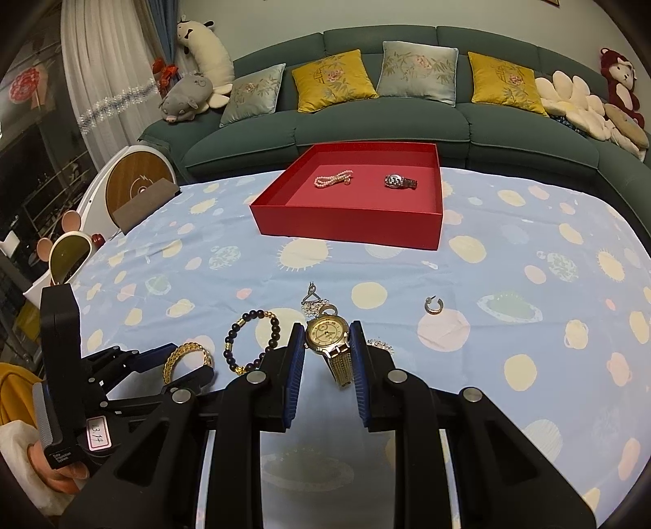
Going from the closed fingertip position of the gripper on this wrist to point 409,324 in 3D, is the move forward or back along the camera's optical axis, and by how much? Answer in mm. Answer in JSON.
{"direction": "forward", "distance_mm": 78}

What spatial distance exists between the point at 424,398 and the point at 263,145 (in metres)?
1.13

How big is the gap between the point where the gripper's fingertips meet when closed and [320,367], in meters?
0.08

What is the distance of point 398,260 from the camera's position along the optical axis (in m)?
0.27

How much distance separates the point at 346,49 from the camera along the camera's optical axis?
43.17 inches

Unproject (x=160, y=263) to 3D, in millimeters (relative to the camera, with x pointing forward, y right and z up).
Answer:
(356, -277, 0)

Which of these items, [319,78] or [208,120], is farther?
[208,120]

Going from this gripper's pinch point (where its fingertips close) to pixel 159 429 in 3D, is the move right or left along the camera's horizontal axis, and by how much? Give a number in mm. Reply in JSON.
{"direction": "left", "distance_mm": 49}

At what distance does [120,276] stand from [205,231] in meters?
0.20

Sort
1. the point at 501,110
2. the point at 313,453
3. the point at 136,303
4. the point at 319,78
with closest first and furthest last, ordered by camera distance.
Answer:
1. the point at 313,453
2. the point at 136,303
3. the point at 501,110
4. the point at 319,78

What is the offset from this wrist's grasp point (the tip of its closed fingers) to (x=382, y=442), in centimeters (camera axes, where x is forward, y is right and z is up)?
(1.2, 3.9, -9.0)

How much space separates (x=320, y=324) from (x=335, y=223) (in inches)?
7.10

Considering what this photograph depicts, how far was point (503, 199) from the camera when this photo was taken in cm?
31.3

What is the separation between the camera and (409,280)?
243 mm

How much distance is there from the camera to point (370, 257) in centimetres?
27.8

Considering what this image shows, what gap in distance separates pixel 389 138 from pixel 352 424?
0.92 metres

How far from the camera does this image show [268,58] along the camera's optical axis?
48.94 inches

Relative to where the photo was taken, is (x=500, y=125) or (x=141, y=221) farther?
(x=500, y=125)

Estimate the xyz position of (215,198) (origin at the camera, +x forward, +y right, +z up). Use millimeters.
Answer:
(489, -239, 141)

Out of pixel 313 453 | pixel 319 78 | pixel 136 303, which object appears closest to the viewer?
pixel 313 453

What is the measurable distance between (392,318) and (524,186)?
1.219ft

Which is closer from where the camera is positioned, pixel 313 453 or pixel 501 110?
pixel 313 453

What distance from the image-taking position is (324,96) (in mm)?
1074

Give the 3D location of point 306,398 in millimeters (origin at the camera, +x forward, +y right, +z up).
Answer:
(177, -15, -105)

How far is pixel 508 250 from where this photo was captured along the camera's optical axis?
9.49 inches

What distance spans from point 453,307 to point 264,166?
107.4 cm

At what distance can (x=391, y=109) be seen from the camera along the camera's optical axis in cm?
87.6
